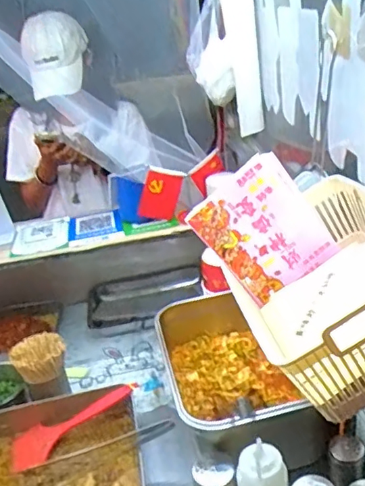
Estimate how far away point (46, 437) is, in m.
0.937
